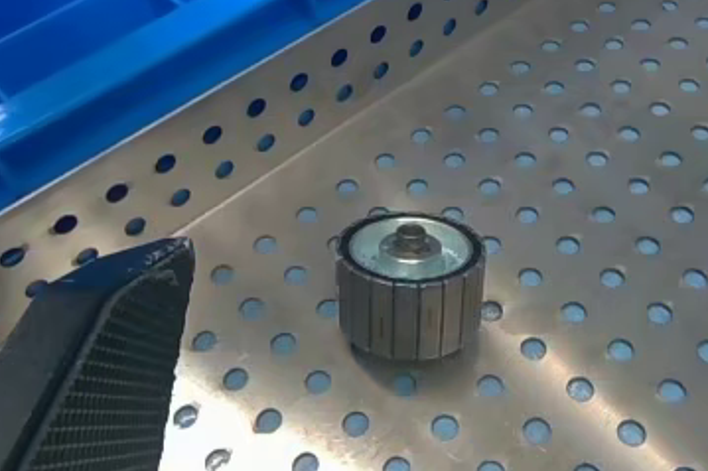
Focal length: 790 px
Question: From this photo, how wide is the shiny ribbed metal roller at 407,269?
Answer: approximately 3.8 centimeters

